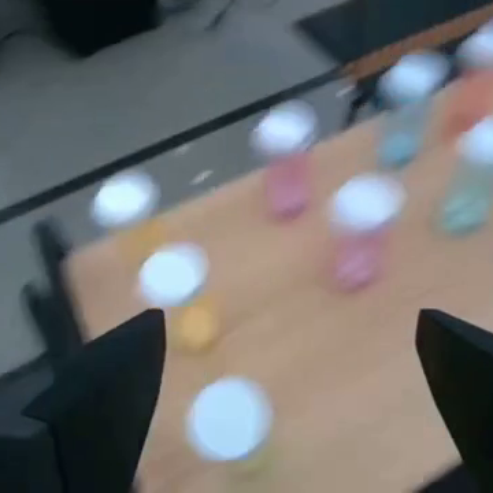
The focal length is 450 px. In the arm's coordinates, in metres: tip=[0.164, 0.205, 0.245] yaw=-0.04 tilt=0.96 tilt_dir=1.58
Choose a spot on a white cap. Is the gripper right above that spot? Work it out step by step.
White cap: at (230, 410)
Spot straight below the gripper: (290, 433)
Error right in the picture ≈ -0.021 m
Error up in the picture ≈ -0.005 m (as if seen from straight overhead; perspective puts the point's pixel above the landing spot)
Picture right, in the arm's axes = (cos(yaw), sin(yaw)) = (cos(-0.04), sin(-0.04)) = (0.999, -0.040)
Picture up, in the arm's axes = (-sin(yaw), cos(yaw)) = (0.040, 0.999)
Move = error right · picture right + error up · picture up = -0.021 · (0.999, -0.040) + (-0.005) · (0.040, 0.999) = (-0.021, -0.004) m
Goal = tip + move = (0.164, 0.205) + (-0.021, -0.004) = (0.143, 0.201) m
Distance to move = √((-0.021)² + (-0.004)²) = 0.021 m
Lined up (within 0.02 m)? 0.021 ≥ 0.02, so no
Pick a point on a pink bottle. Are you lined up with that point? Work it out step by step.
Pink bottle: at (367, 200)
Spot straight below the gripper: (290, 433)
Error right in the picture ≈ 0.037 m
Error up in the picture ≈ 0.081 m
Picture right, in the arm's axes = (cos(yaw), sin(yaw)) = (cos(-0.04), sin(-0.04)) = (0.999, -0.040)
Picture up, in the arm's axes = (-sin(yaw), cos(yaw)) = (0.040, 0.999)
Move = error right · picture right + error up · picture up = 0.037 · (0.999, -0.040) + 0.081 · (0.040, 0.999) = (0.040, 0.079) m
Goal = tip + move = (0.164, 0.205) + (0.040, 0.079) = (0.204, 0.284) m
Distance to move = √(0.040² + 0.079²) = 0.089 m
Lined up (within 0.02 m)? 0.089 ≥ 0.02, so no
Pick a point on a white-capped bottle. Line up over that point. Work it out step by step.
White-capped bottle: at (414, 80)
Spot straight below the gripper: (290, 433)
Error right in the picture ≈ 0.073 m
Error up in the picture ≈ 0.161 m
Picture right, in the arm's axes = (cos(yaw), sin(yaw)) = (cos(-0.04), sin(-0.04)) = (0.999, -0.040)
Picture up, in the arm's axes = (-sin(yaw), cos(yaw)) = (0.040, 0.999)
Move = error right · picture right + error up · picture up = 0.073 · (0.999, -0.040) + 0.161 · (0.040, 0.999) = (0.079, 0.158) m
Goal = tip + move = (0.164, 0.205) + (0.079, 0.158) = (0.243, 0.363) m
Distance to move = √(0.079² + 0.158²) = 0.177 m
Lined up before the move (within 0.02 m)? 0.177 ≥ 0.02, so no
